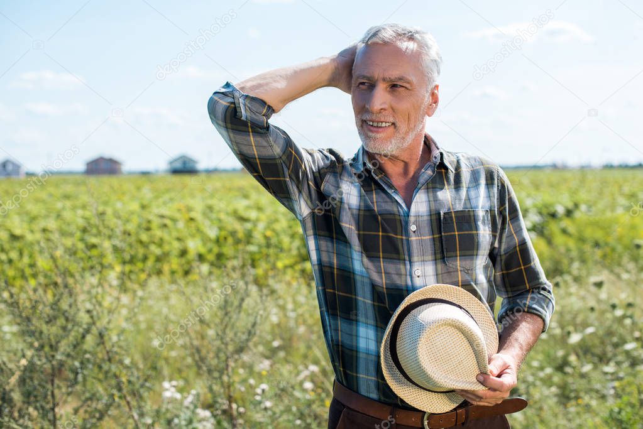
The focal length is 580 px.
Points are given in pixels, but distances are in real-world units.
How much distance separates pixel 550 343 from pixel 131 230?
476 centimetres

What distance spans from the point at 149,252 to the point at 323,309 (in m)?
6.06

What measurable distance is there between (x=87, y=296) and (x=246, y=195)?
982 centimetres

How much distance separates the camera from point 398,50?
1945 mm

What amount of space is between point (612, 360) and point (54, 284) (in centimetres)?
410

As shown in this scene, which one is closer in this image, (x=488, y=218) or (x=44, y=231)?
(x=488, y=218)

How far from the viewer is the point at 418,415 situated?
72.6 inches

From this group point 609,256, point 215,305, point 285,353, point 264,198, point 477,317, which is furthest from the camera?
point 264,198

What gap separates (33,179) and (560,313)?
4616mm

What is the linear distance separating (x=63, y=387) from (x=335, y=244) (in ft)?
7.60

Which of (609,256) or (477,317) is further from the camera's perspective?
(609,256)

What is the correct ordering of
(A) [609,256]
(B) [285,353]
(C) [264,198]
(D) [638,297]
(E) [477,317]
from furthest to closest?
(C) [264,198] > (A) [609,256] > (D) [638,297] > (B) [285,353] > (E) [477,317]

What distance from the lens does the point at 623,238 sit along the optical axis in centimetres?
771

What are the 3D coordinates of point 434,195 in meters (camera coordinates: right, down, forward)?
(0.39, -0.07, 2.00)

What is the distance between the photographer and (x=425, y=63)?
1.99 metres

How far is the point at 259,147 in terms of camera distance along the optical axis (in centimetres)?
186

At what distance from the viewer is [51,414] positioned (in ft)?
10.8

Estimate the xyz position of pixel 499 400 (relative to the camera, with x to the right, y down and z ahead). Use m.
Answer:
(0.57, 0.59, 1.84)

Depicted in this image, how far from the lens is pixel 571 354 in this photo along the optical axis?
186 inches

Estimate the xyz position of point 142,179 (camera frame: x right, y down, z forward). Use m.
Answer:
(-12.83, -2.52, 41.53)

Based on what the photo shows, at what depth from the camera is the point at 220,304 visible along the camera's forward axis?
3520 mm

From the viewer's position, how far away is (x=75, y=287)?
334cm

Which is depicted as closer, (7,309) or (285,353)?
(7,309)
